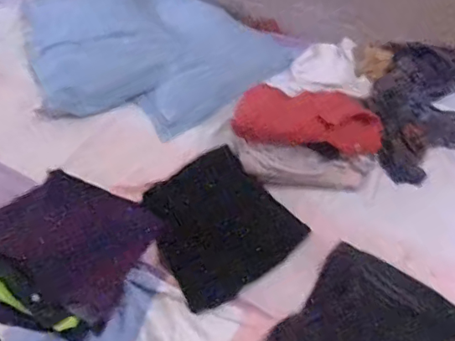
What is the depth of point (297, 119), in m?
1.110
